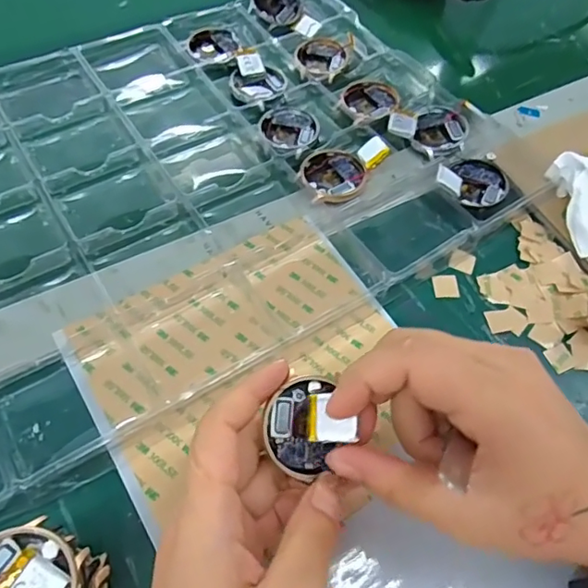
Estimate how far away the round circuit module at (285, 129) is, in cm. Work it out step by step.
Edge pixels: (259, 129), (319, 129)
Real size ≈ 4.5 cm
Size in the image = 319 - 259 = 60 px
Focal length ≈ 540 px
Depth = focal length · real size / size in the image = 540 · 4.5 / 60 = 40.5 cm
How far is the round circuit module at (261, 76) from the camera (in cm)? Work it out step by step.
Edge pixels: (228, 82), (287, 82)
Real size ≈ 4.6 cm
Size in the image = 287 - 228 = 59 px
Depth = focal length · real size / size in the image = 540 · 4.6 / 59 = 42.1 cm
